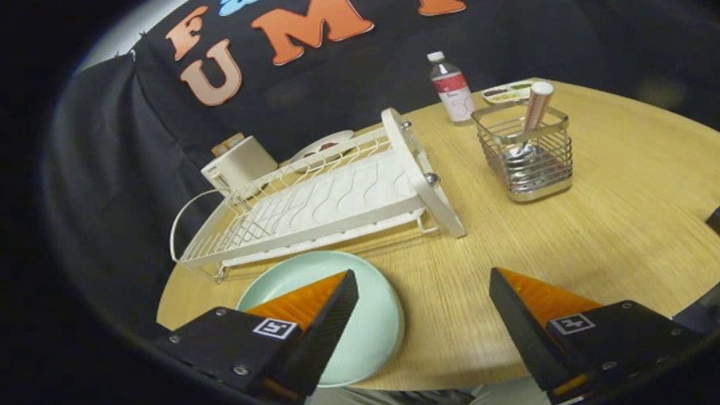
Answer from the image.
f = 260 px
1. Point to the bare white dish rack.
(327, 200)
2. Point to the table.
(614, 224)
